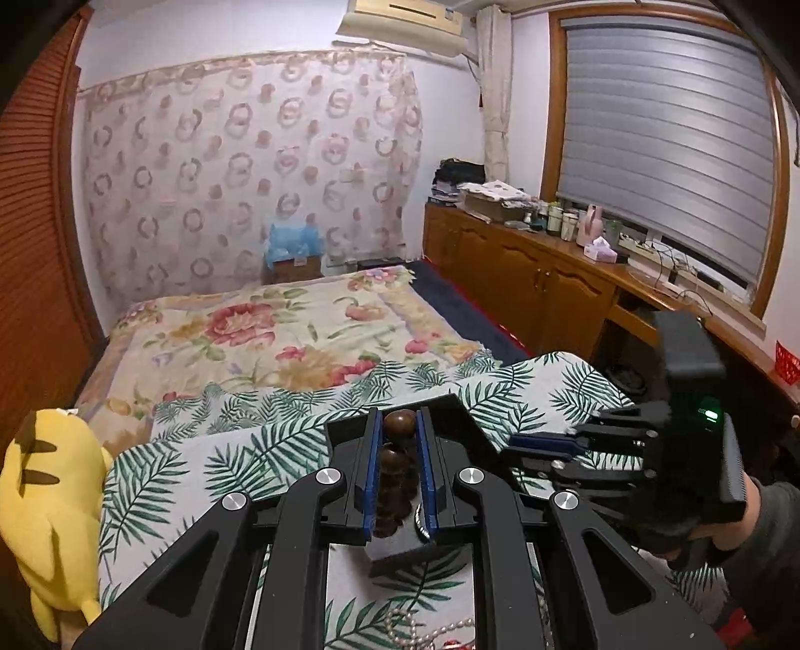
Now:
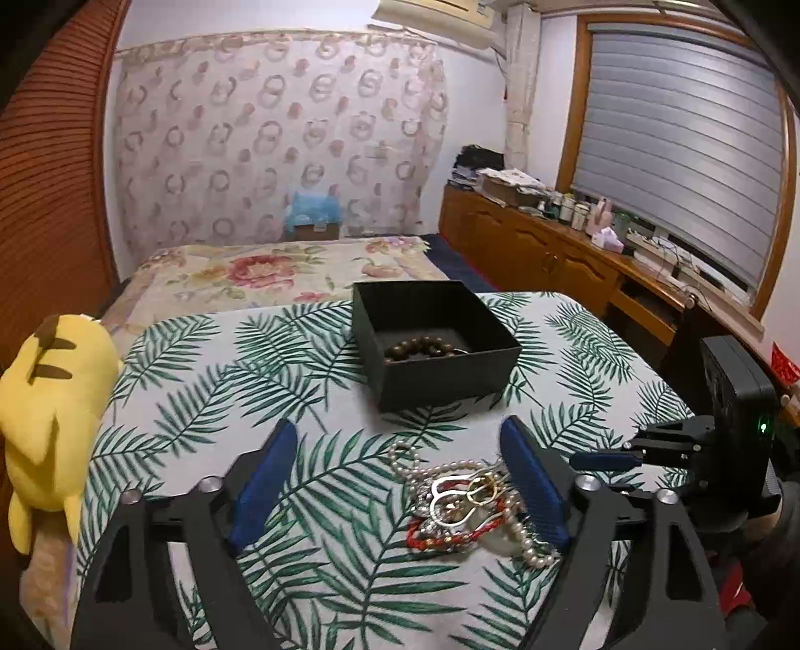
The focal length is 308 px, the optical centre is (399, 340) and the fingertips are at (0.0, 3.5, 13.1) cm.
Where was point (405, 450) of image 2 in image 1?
[401, 616]
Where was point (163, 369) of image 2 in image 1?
[141, 519]
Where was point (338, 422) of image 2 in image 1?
[330, 592]
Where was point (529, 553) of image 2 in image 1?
out of view
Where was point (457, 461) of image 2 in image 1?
[455, 622]
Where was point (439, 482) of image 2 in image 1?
[438, 644]
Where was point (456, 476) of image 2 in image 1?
[455, 641]
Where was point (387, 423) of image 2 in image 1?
[380, 588]
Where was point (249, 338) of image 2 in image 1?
[220, 482]
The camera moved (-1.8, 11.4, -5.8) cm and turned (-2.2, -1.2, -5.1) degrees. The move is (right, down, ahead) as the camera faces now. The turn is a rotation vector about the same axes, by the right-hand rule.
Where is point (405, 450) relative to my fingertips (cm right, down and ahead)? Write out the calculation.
In image 1: (401, 616)
Lens distortion: too large to triangulate
Depth ≈ 22.6 cm
Right of the camera ≈ 0.4 cm
Down from the camera ≈ 8.4 cm
Offset = (right, down, depth) - fingertips = (0.4, 8.4, 22.6) - (0.0, 3.5, 13.1) = (0.4, 4.9, 9.5) cm
Between the fingers? no
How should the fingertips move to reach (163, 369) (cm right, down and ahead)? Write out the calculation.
In image 1: (141, 519)
Lens distortion: too large to triangulate
Depth ≈ 24.6 cm
Right of the camera ≈ -24.2 cm
Down from the camera ≈ 3.0 cm
Offset = (right, down, depth) - fingertips = (-24.2, 3.0, 24.6) - (0.0, 3.5, 13.1) = (-24.2, -0.5, 11.5) cm
Between the fingers? no
